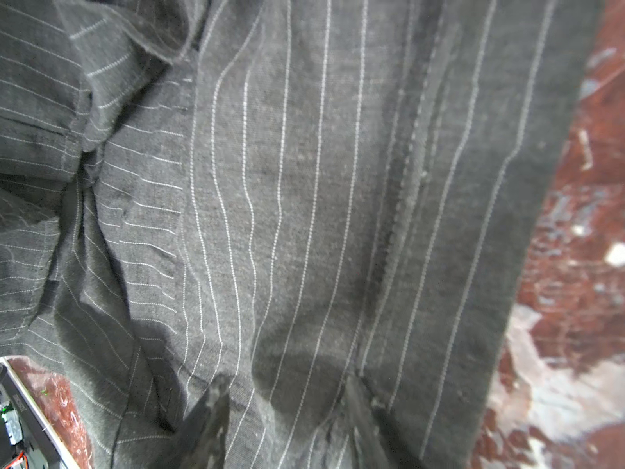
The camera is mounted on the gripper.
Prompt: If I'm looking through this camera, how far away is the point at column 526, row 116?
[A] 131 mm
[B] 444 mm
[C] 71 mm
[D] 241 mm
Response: C

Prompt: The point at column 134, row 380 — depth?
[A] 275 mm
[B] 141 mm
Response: B

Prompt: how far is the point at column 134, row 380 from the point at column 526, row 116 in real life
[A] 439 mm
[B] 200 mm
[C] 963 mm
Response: B

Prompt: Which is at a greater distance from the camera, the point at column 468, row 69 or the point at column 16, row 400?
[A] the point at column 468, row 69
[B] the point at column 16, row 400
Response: B

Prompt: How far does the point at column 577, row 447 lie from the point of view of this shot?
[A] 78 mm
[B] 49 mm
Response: A

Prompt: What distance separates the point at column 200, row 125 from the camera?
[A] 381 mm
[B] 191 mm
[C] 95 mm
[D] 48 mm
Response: C

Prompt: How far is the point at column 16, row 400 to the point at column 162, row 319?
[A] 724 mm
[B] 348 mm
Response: B

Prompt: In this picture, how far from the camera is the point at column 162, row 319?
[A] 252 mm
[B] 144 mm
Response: B

